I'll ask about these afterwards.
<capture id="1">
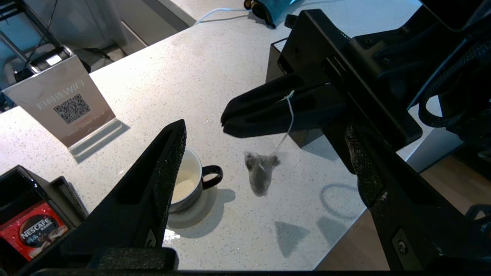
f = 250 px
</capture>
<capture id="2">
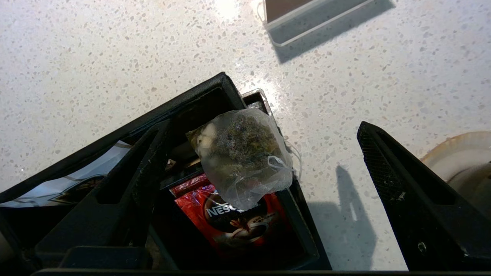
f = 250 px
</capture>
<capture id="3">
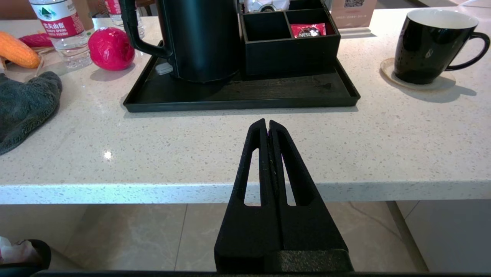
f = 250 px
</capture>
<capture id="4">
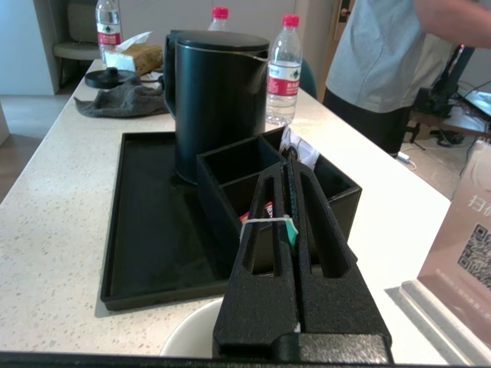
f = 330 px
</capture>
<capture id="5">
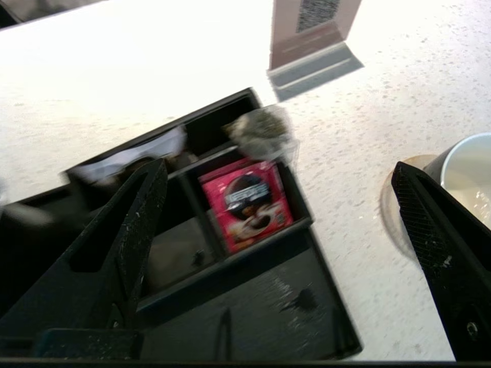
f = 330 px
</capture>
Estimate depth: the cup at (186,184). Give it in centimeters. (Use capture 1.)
35.8

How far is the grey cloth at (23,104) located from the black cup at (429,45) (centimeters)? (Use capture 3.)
61.5

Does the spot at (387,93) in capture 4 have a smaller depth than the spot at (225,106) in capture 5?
No.

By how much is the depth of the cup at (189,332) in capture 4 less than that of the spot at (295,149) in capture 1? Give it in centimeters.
30.1

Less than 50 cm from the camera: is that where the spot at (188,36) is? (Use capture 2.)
Yes.

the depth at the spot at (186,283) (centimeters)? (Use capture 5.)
25.8

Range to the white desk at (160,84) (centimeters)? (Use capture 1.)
54.6

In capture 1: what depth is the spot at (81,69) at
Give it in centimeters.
37.9

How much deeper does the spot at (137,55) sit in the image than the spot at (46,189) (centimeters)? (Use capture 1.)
24.2

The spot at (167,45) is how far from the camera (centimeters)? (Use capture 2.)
23.3

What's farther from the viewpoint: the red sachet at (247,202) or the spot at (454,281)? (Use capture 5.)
red sachet at (247,202)

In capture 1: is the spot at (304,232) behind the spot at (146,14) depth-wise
No.

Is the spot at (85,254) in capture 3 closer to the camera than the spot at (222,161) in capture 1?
No.

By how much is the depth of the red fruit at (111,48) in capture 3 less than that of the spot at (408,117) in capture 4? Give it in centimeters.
67.9

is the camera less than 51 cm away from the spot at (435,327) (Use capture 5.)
Yes.

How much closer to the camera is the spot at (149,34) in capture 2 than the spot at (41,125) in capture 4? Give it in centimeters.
251.1

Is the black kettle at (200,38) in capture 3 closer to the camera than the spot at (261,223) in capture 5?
No.

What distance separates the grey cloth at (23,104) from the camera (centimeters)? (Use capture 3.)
37.4

